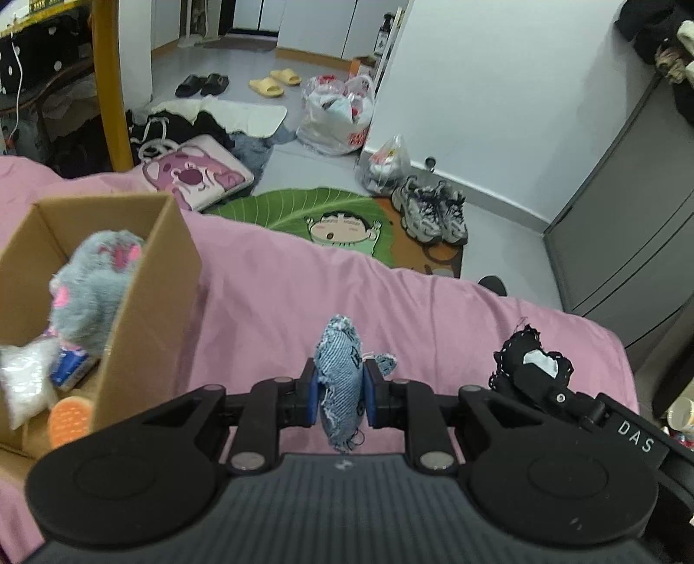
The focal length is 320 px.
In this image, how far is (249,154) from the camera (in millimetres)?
1076

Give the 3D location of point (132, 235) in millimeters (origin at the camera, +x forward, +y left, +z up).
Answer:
(201, 156, 40)

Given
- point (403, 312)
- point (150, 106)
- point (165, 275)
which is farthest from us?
point (150, 106)

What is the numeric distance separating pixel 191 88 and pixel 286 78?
20.93 inches

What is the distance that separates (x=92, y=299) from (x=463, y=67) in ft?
3.733

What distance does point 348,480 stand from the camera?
0.055 metres

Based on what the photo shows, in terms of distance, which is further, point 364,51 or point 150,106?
point 364,51

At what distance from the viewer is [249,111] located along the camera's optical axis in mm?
1262

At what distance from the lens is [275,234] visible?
31.2 centimetres

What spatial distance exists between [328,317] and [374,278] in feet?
0.205

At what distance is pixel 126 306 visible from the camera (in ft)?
0.441

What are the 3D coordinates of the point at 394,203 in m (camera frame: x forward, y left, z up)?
(1.075, -0.182, 0.295)

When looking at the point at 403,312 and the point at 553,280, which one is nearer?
the point at 403,312

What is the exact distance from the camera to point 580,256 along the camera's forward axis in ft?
3.323

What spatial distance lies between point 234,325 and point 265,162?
3.208 feet

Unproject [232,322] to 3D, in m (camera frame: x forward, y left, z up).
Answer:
(0.254, 0.090, -0.028)

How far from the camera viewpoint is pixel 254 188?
3.285 ft

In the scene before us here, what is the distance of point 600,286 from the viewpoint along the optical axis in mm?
876

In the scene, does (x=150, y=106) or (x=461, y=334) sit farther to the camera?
(x=150, y=106)

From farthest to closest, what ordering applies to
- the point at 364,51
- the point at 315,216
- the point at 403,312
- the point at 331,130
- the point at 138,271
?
the point at 364,51 → the point at 331,130 → the point at 315,216 → the point at 403,312 → the point at 138,271

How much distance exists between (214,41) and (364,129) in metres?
2.069

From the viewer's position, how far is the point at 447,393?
0.251m

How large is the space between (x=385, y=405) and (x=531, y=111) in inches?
47.81
